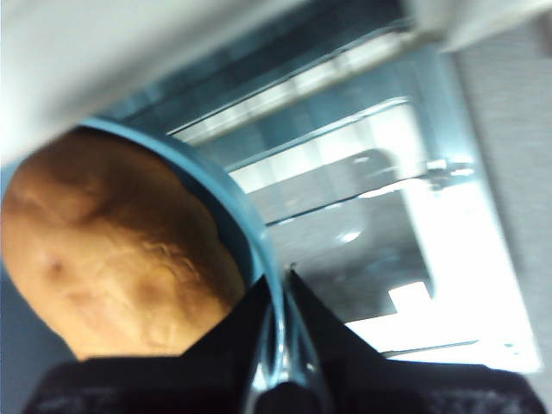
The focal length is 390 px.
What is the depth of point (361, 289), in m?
0.261
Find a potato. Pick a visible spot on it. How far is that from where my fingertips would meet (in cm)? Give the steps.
Where the fingertips would meet: pixel (282, 280), depth ~ 13.4 cm
Potato: pixel (111, 250), depth ~ 10.6 cm
Ahead = object depth - fingertip depth = 10.6 - 13.4 = -2.8 cm
Right of the fingertips ~ -4.6 cm
Down from the fingertips ~ -1.4 cm
Distance = sqrt(ahead**2 + right**2 + down**2) = sqrt((-2.8)**2 + (-4.6)**2 + (-1.4)**2) = 5.6 cm
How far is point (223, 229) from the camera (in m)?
0.126
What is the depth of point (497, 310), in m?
0.200
